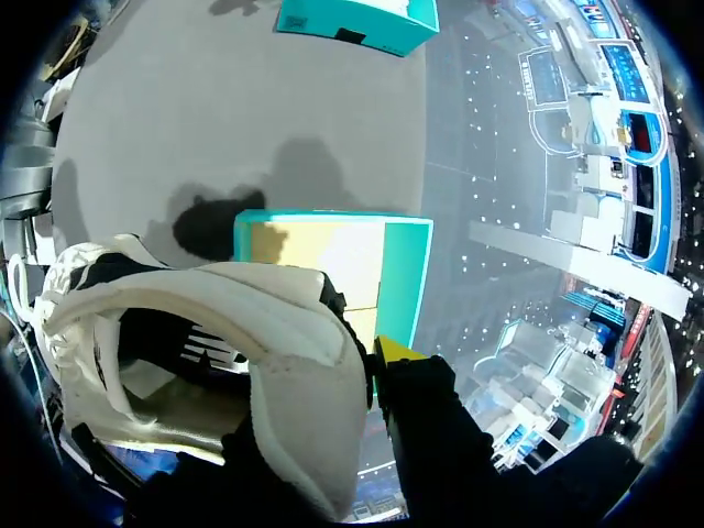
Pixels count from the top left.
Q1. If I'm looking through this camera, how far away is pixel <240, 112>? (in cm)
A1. It's roughly 33.3 centimetres from the lens.

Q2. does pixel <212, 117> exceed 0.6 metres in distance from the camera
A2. No.

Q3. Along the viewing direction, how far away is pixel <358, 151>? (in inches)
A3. It's roughly 17.1 inches from the lens.

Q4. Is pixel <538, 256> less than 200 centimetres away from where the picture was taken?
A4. Yes.

